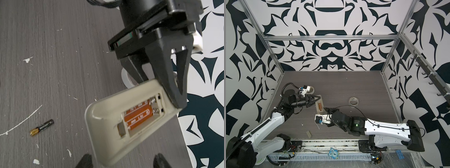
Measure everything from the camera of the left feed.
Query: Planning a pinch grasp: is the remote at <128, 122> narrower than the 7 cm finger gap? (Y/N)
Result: Y
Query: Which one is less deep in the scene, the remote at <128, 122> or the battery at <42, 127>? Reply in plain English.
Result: In this photo, of the remote at <128, 122> and the battery at <42, 127>, the one closer to the camera is the remote.
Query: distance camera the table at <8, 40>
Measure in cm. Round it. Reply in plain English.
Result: From the viewpoint of this photo, the table at <8, 40> is 30 cm away.
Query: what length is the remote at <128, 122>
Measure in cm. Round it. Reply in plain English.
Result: Based on the photo, the length of the remote at <128, 122> is estimated at 9 cm.
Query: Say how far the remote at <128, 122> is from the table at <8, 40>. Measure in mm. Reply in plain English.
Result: As the crow flies, the remote at <128, 122> to the table at <8, 40> is 320 mm.
